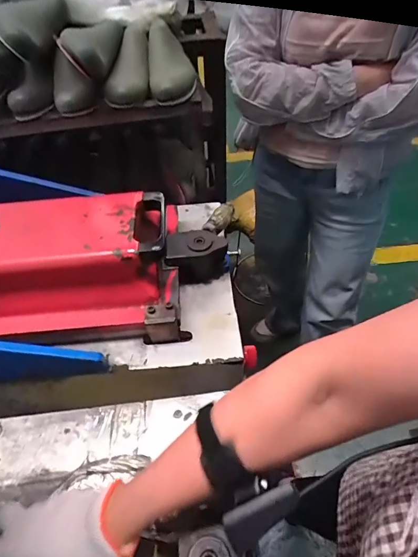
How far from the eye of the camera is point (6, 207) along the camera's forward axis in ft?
2.064

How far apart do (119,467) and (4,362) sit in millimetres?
222

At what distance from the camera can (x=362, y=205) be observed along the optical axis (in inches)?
36.87

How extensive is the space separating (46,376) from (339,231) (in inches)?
30.82

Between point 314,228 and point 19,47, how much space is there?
2.519 ft

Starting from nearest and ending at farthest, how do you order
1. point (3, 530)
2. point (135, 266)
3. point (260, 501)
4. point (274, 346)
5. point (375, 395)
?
point (375, 395), point (260, 501), point (3, 530), point (135, 266), point (274, 346)

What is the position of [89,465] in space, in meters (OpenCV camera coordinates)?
(-0.159, 0.248, 0.484)

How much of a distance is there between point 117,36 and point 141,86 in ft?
0.520

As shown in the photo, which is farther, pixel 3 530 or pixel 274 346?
pixel 274 346

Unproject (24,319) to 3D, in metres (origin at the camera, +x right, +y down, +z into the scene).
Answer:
(-0.299, 0.067, 0.591)

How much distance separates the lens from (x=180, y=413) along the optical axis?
0.530 meters

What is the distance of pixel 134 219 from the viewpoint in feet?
1.981

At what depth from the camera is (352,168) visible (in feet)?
2.749

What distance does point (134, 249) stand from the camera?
56.0 cm

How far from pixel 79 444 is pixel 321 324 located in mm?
867

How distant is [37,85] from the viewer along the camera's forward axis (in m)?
0.665

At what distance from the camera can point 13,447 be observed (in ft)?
1.660

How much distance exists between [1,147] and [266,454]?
1010mm

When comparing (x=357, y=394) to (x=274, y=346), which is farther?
(x=274, y=346)

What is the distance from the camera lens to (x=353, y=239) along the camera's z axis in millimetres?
977

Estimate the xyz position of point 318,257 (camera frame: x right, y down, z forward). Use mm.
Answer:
(307, -59, 1025)

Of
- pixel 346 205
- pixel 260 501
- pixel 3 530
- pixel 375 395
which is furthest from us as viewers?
pixel 346 205

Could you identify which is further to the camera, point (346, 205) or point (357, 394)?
point (346, 205)
